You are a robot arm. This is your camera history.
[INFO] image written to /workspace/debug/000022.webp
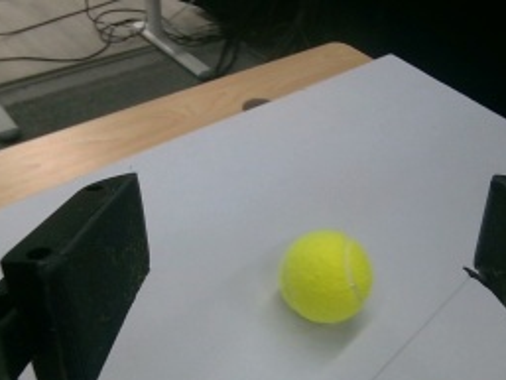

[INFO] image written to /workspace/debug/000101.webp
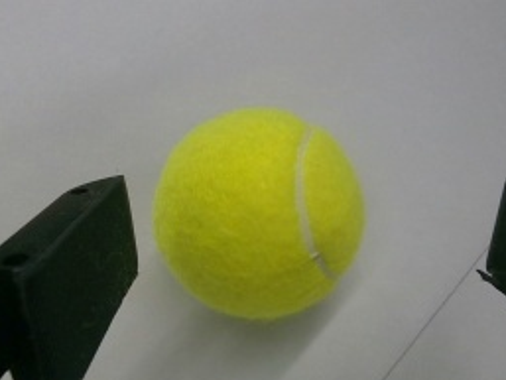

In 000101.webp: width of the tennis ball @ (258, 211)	2.4 in.
